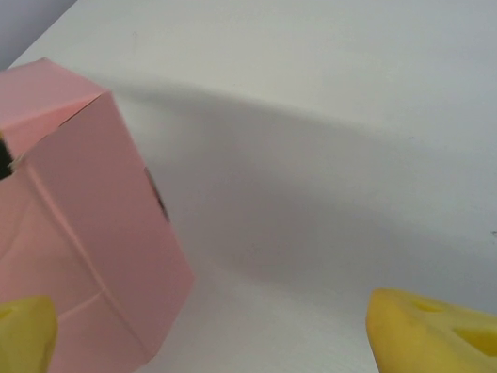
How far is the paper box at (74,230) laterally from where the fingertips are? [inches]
Left 1.8 inches.
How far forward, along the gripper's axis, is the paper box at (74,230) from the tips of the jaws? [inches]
1.4 inches.
